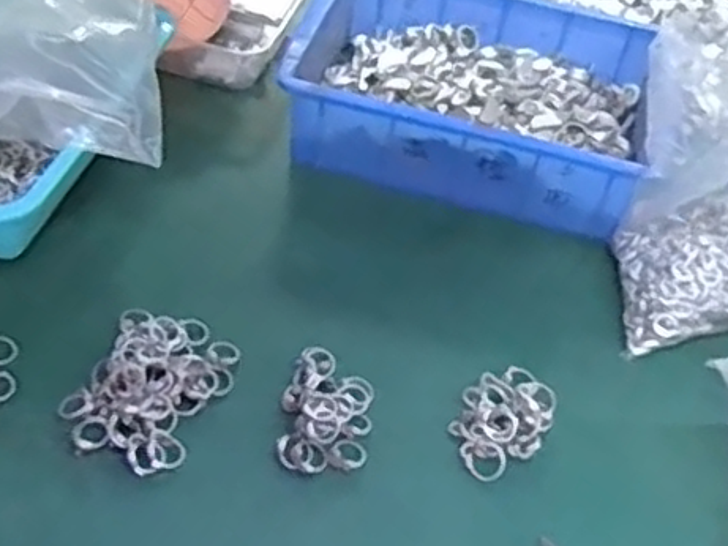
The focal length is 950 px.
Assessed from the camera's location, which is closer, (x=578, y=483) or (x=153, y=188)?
(x=578, y=483)

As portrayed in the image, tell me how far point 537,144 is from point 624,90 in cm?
17.0

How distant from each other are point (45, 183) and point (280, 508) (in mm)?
258

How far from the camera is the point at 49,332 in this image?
635mm

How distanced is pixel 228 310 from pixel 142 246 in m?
0.089

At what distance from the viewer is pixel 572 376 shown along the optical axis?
25.17 inches

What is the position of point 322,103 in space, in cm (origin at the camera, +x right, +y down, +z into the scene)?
(-3.0, -12.7, 70.0)

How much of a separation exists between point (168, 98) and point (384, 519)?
17.10 inches

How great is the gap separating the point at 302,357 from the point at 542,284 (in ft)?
0.670

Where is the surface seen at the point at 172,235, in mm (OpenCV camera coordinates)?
(-140, -28, 700)

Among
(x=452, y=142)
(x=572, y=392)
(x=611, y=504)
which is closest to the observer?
(x=611, y=504)

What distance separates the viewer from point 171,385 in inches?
23.22

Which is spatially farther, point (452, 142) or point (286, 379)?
point (452, 142)

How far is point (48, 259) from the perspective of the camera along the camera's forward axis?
0.688 m

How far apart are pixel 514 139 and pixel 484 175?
43 millimetres

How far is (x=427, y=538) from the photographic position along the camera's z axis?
55.0 centimetres

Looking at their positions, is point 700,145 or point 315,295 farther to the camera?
point 700,145

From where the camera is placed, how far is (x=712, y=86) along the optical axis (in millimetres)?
835

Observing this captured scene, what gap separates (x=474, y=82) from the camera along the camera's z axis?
29.20 inches

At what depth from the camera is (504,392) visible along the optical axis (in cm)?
60.4

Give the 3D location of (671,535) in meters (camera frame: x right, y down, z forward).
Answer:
(0.181, 0.153, 0.557)

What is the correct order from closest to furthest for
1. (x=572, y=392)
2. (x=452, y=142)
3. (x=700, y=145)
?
(x=572, y=392) → (x=452, y=142) → (x=700, y=145)

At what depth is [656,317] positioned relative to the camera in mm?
647
